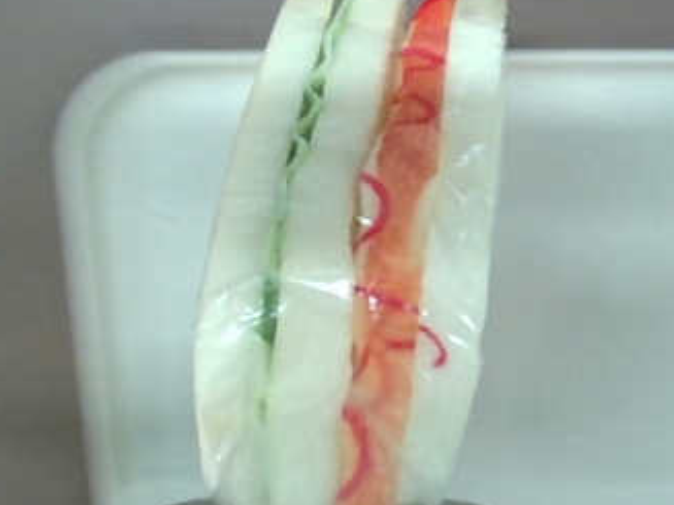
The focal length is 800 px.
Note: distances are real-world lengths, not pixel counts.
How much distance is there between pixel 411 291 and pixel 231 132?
143 millimetres

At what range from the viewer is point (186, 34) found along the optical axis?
0.24m

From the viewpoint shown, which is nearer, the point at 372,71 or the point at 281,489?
the point at 281,489

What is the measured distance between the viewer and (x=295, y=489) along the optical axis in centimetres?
11.4

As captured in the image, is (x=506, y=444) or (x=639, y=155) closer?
(x=639, y=155)

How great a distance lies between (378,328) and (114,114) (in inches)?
6.29

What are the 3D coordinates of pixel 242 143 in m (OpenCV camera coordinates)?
(-0.016, -0.018, 0.135)

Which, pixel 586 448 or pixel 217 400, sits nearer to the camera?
pixel 217 400

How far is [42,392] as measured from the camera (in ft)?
0.93

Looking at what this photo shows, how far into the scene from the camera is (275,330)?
4.76 inches

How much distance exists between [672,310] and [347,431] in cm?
17.9

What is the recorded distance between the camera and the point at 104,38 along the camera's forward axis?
247 millimetres

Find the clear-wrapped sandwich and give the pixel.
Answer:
[345,324]

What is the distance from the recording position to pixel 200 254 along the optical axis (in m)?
0.26

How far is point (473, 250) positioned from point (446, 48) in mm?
40

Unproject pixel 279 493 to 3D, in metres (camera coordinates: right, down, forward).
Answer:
(-0.008, 0.034, 0.114)

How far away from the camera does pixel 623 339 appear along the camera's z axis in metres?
0.26

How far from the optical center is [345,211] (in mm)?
127
